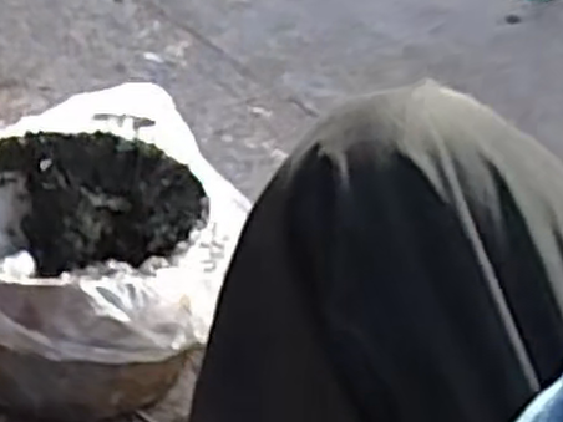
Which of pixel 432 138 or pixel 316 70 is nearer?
pixel 432 138

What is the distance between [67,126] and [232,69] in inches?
24.99

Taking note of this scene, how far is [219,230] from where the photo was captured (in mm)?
992

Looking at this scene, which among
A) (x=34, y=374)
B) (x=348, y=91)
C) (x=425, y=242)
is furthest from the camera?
(x=348, y=91)

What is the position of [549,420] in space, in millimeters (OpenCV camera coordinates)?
(93, 75, 368)

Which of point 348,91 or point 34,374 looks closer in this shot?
point 34,374

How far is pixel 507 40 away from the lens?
1.875 meters

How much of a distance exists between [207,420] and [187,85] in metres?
1.036

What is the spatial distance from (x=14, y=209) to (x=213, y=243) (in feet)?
0.933

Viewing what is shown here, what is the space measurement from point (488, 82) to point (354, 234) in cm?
130.5

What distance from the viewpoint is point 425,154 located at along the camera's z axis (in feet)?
1.668

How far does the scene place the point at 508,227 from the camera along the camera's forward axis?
51.1 cm

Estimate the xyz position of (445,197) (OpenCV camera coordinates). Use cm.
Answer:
(7.8, -0.6, 50.7)

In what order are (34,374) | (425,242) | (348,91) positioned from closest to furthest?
1. (425,242)
2. (34,374)
3. (348,91)

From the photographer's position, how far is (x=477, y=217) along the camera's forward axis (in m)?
0.509

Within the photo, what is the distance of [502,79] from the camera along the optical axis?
177.3 centimetres

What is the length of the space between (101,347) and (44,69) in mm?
857

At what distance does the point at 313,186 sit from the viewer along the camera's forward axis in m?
0.539

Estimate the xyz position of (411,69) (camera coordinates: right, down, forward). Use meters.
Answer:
(0.211, -0.240, 1.754)

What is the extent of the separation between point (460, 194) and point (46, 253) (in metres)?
0.706

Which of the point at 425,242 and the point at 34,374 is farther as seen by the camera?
the point at 34,374

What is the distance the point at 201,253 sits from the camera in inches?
36.85

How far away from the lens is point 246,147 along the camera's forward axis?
4.819 feet
